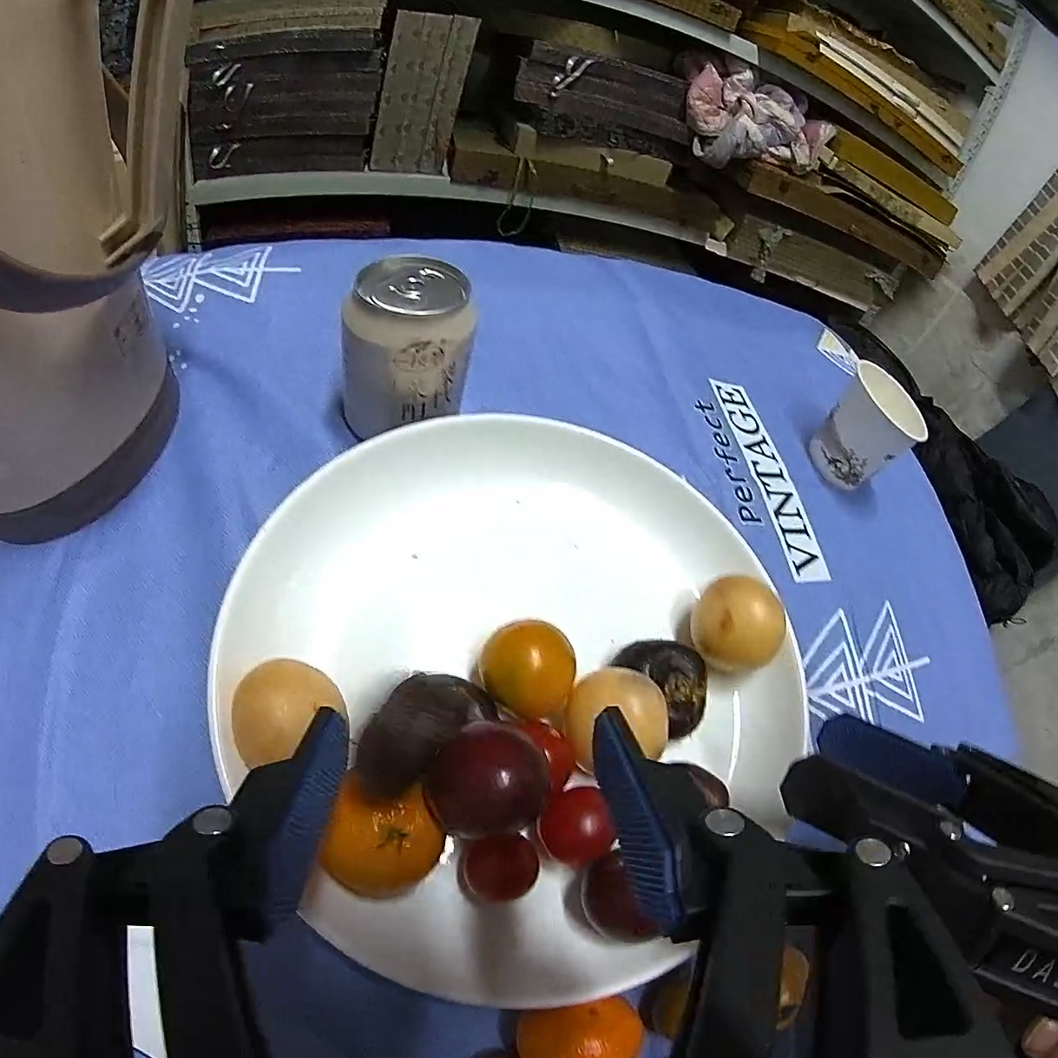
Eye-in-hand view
Would moving the gripper leftward in the image take it from the orange located at [379, 847] toward the red tomato located at [577, 827]?
(A) no
(B) yes
A
Suppose the red tomato located at [577, 827] stays put and the orange located at [379, 847] is blown toward it. Would the orange located at [379, 847] drift to the right in the photo?
(A) no
(B) yes
B
